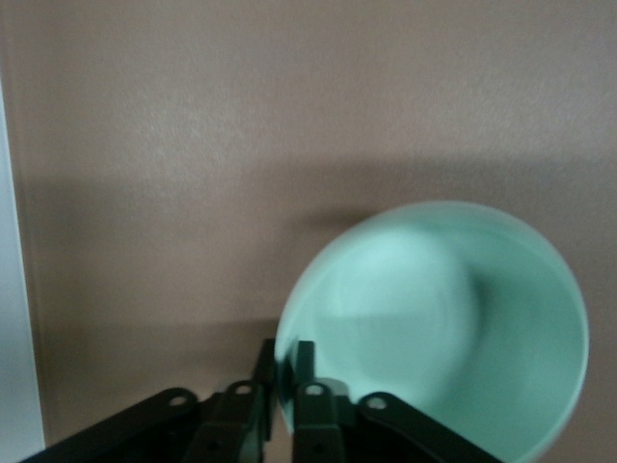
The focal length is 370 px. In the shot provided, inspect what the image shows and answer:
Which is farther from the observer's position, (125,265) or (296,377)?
(125,265)

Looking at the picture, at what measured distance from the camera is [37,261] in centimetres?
17.4

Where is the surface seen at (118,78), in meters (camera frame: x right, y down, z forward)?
(-0.083, -0.068, 0.160)

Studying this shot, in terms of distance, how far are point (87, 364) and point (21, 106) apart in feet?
0.40

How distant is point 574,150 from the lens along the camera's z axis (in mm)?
170

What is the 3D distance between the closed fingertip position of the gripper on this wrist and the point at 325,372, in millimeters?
21

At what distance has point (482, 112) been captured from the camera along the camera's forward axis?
16.6 centimetres

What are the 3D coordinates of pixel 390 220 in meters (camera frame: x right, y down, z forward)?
(0.035, -0.007, 0.167)

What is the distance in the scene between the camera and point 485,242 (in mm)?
162

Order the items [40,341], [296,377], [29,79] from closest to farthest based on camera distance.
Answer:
[296,377]
[29,79]
[40,341]

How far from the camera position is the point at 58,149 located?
164mm

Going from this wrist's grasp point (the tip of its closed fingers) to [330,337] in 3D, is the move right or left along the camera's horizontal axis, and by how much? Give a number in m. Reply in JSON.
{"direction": "right", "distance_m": 0.019}

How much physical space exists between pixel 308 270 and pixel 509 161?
105 millimetres

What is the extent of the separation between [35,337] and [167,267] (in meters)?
0.07

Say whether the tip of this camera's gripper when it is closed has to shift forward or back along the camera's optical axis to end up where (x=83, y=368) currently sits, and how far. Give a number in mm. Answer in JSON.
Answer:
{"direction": "forward", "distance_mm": 20}

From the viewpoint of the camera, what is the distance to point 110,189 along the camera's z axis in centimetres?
16.8

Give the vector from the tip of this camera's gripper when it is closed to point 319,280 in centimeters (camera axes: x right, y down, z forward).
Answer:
(1.4, -4.2, 0.5)

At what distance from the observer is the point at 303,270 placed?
0.580 ft

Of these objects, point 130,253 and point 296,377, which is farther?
point 130,253

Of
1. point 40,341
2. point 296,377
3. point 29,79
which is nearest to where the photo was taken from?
point 296,377

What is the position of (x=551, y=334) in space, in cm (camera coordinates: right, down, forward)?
(10.2, 4.2, 15.7)

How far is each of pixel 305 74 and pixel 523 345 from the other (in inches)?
5.97

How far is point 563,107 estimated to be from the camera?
166 millimetres

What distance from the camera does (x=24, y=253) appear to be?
6.80 inches

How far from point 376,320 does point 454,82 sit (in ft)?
0.37

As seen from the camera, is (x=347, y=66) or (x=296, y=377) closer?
(x=296, y=377)

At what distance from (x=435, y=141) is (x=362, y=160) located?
0.03 m
